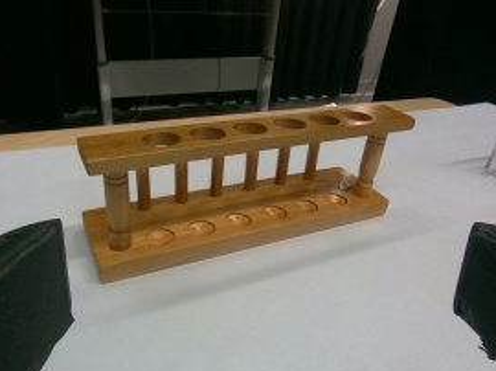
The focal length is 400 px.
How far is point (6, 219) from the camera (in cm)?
30.3
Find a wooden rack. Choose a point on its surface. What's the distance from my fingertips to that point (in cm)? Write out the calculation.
Where the fingertips would meet: pixel (258, 247), depth ≈ 11.4 cm
Wooden rack: pixel (151, 234), depth ≈ 27.7 cm
Ahead = object depth - fingertip depth = 27.7 - 11.4 = 16.3 cm
Right of the fingertips ≈ -6.0 cm
Down from the fingertips ≈ 0.2 cm
Total distance = √(ahead² + right² + down²) = √(16.3² + (-6.0)² + 0.2²) = 17.4 cm
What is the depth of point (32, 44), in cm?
146.3
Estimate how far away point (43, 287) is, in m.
0.08
